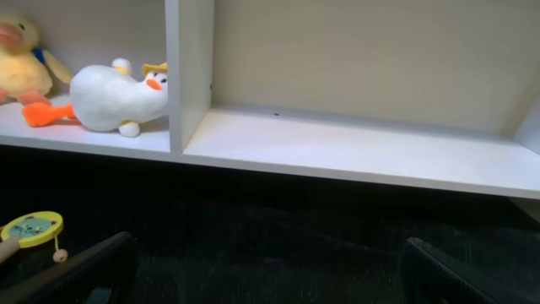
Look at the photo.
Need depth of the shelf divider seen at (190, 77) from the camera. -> It's roughly 305 mm from the lens.
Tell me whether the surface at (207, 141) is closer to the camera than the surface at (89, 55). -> Yes
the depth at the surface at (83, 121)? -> Approximately 315 mm.
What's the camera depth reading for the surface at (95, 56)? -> It's roughly 424 mm from the lens.
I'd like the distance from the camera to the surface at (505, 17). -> Close to 423 mm.
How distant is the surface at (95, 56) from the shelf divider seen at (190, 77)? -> Somewhere around 227 mm.
